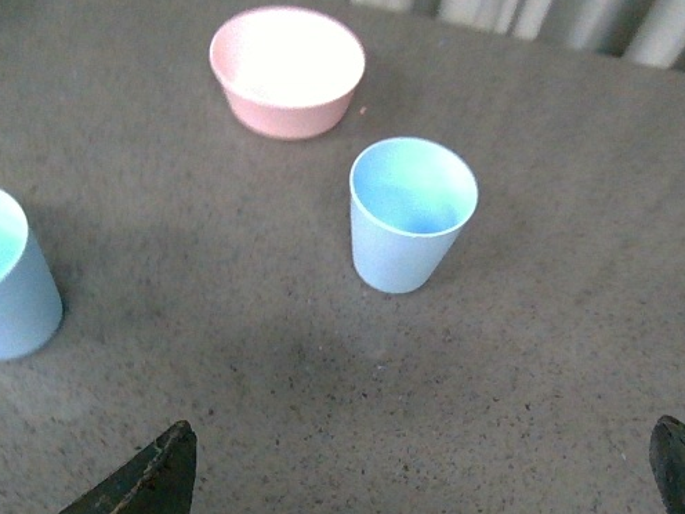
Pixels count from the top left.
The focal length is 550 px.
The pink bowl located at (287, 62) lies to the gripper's left.
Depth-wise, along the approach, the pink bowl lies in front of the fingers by 44 cm.
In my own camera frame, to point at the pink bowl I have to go up.
